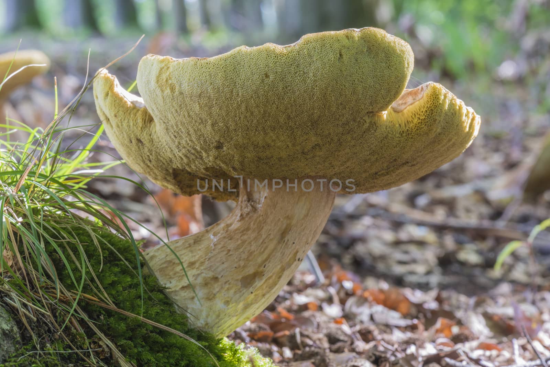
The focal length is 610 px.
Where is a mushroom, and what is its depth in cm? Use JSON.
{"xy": [275, 152], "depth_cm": 22.0}
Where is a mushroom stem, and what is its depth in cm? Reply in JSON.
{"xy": [242, 256], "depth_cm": 24.6}
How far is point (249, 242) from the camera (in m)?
0.249
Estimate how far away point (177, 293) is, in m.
0.242
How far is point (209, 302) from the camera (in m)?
0.242
